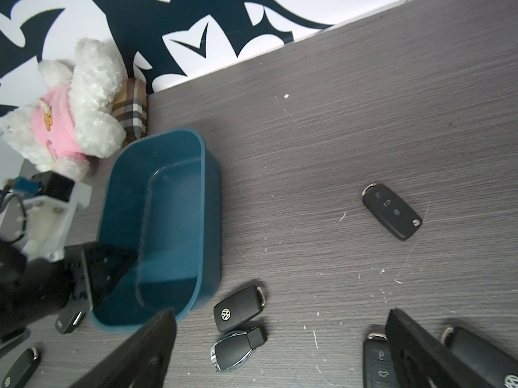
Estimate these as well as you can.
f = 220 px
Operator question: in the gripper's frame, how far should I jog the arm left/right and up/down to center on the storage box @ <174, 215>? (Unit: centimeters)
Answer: left by 18.8 / down by 9.9
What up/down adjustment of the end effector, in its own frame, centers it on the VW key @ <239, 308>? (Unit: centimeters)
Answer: down by 15.1
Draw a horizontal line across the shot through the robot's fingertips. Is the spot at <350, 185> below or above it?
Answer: above
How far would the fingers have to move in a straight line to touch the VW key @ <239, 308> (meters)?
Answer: 0.203
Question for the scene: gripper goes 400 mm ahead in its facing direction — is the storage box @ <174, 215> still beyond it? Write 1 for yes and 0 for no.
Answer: 0
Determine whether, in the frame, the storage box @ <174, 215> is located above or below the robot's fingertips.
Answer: above
